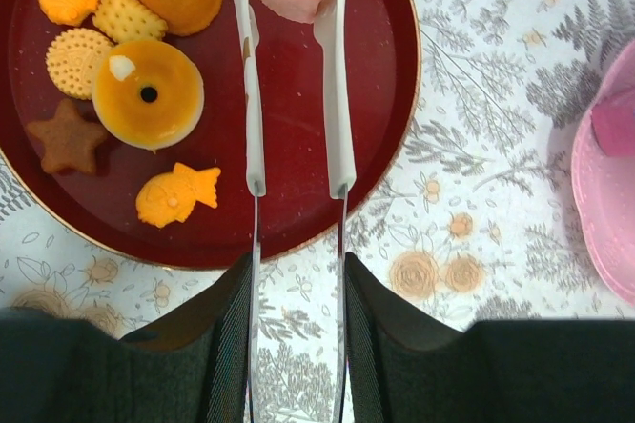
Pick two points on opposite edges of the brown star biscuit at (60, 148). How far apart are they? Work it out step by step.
Physical size ≈ 4.7 cm
Opposite edges: (40, 162), (98, 123)
Size in pixels = √((98 − 40)² + (162 − 123)²) = 70 px
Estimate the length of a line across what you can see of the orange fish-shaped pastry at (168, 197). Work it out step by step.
Physical size ≈ 6.1 cm
Opposite edges: (137, 212), (219, 175)
Size in pixels = √((219 − 137)² + (212 − 175)²) = 90 px
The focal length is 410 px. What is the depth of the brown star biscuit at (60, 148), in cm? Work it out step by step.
Depth = focal length × physical size / size in pixels = 410 × 4.7 / 70 = 27.5 cm
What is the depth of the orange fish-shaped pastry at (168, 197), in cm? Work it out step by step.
Depth = focal length × physical size / size in pixels = 410 × 6.1 / 90 = 27.8 cm
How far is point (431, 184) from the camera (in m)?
0.323
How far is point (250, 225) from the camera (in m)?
0.304
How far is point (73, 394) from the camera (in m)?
0.037
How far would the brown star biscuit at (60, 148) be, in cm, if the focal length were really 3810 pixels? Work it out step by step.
Depth = focal length × physical size / size in pixels = 3810 × 4.7 / 70 = 255.8 cm
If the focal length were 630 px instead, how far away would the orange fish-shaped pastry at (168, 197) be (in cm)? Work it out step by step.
Depth = focal length × physical size / size in pixels = 630 × 6.1 / 90 = 42.7 cm
